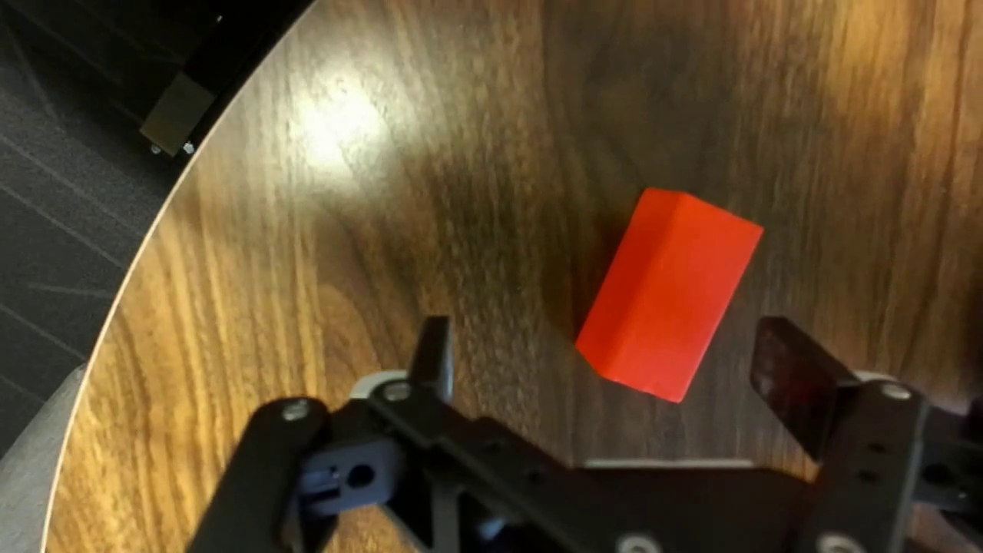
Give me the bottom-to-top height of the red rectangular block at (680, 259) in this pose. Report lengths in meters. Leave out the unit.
0.032

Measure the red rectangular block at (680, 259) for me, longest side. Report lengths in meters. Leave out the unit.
0.059

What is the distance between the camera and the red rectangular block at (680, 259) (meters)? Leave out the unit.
0.166

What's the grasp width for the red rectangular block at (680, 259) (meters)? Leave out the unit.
0.039

